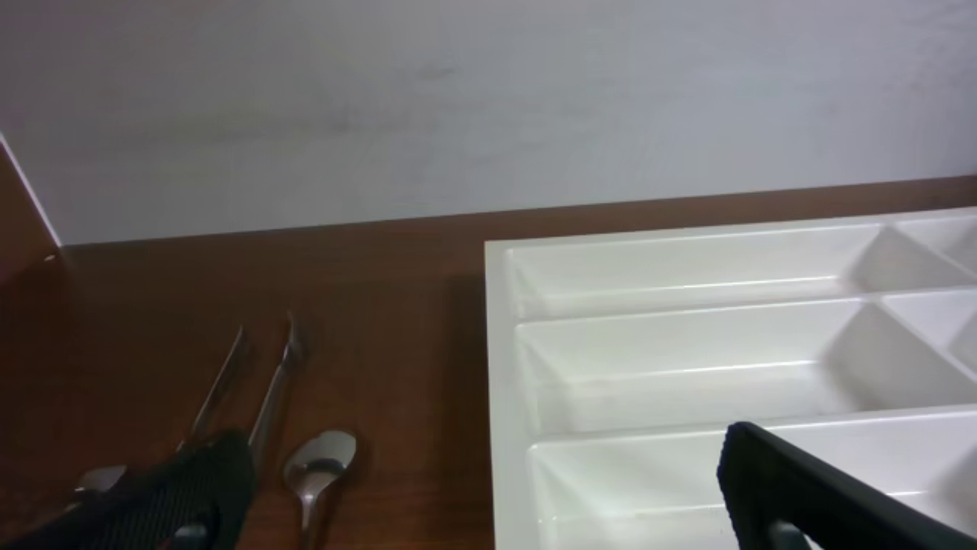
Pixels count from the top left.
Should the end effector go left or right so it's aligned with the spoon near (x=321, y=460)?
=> Left, that's it.
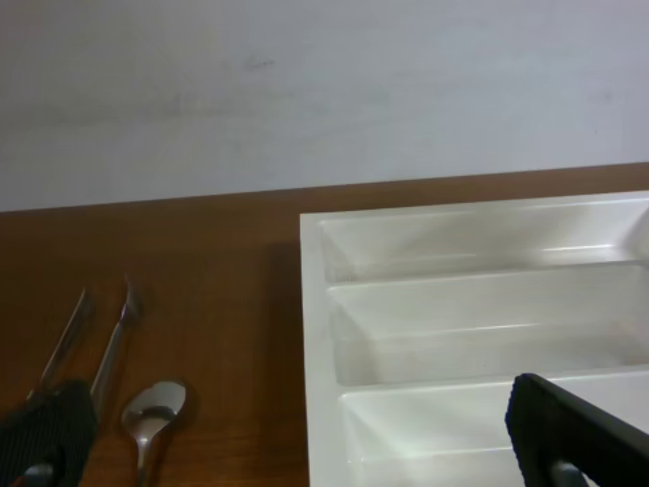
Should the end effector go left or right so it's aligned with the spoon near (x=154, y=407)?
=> Left, that's it.
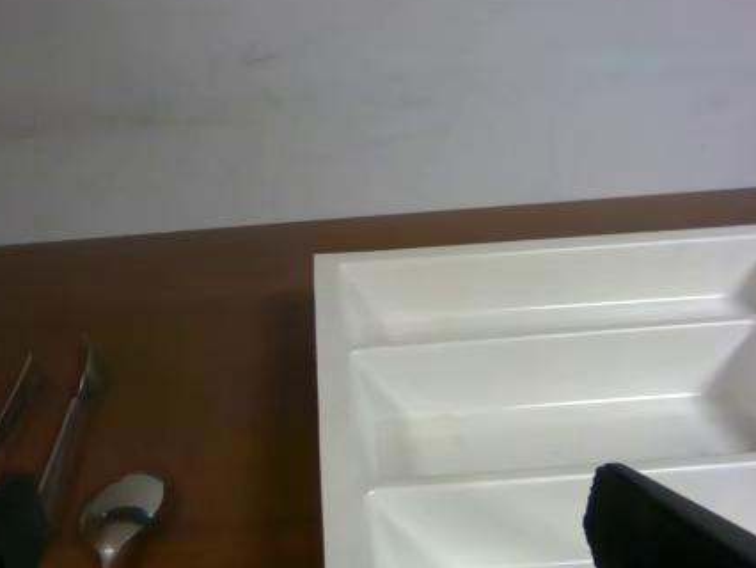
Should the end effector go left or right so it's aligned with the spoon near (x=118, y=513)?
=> Left, that's it.
